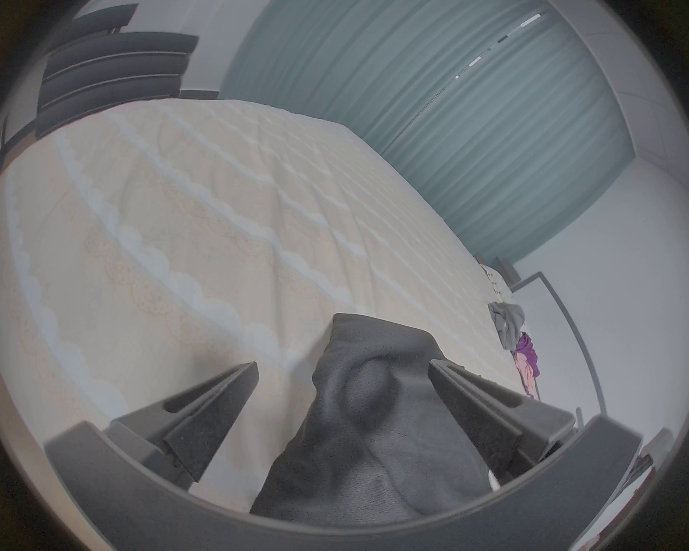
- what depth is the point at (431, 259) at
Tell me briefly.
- Looks like 42.9 centimetres.
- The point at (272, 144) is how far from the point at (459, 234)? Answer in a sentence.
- It's about 176.5 centimetres.
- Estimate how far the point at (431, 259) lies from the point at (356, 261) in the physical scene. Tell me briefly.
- Roughly 29.3 centimetres in a straight line.
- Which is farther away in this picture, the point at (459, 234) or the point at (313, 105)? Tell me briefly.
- Looks like the point at (459, 234).
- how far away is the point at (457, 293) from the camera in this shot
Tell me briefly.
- 43.0 centimetres from the camera.
